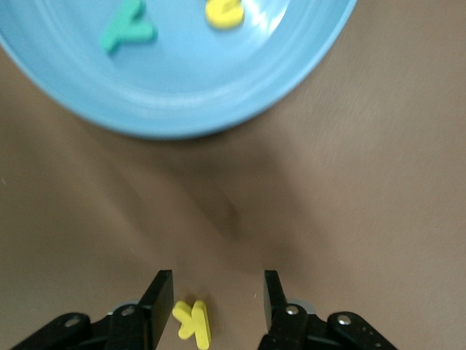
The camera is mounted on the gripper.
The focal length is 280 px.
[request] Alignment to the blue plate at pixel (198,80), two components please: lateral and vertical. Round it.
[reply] Left 1cm, up 12cm
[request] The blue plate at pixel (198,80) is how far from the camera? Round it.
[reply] 16cm
